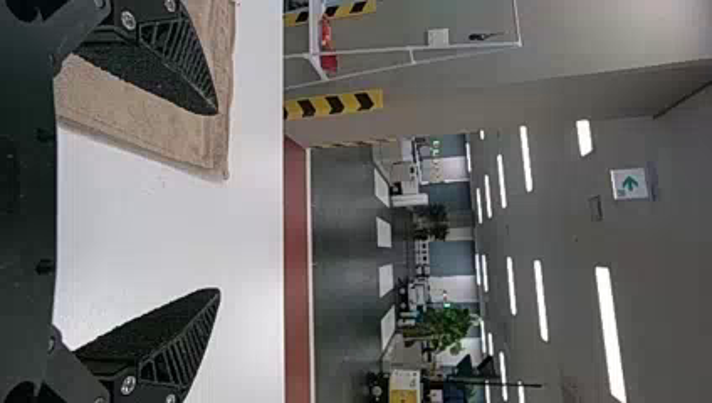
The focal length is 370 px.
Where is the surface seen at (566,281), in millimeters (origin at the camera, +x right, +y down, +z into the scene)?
(2677, 1060, 4723)

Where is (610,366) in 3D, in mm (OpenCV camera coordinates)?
(2422, 1625, 3513)

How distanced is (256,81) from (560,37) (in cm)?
208.5

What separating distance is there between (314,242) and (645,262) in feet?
9.042

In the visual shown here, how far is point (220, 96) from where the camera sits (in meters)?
0.469

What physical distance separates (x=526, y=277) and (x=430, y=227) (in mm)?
3747

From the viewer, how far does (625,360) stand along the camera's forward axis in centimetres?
329.6

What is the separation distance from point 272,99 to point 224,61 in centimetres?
17.1

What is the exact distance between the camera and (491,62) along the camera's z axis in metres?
2.116

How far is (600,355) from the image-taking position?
3.829m

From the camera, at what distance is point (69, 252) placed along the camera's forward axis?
272 mm

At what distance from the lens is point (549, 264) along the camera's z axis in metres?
5.386

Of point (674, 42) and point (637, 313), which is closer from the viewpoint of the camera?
point (674, 42)

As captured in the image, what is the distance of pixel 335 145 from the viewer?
3.053 m

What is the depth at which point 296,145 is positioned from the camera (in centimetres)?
303.4

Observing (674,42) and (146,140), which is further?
(674,42)

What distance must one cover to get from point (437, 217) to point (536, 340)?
15.191ft

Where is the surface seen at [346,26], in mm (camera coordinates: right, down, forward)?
(-95, -1127, 2352)

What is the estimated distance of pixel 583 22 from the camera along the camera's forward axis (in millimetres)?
2036

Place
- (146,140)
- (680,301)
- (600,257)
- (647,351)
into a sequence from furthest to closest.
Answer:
(600,257) > (647,351) > (680,301) > (146,140)

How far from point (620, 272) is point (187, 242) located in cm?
391.7

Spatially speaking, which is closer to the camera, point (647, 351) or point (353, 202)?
point (647, 351)

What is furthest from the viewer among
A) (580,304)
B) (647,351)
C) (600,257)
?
(580,304)
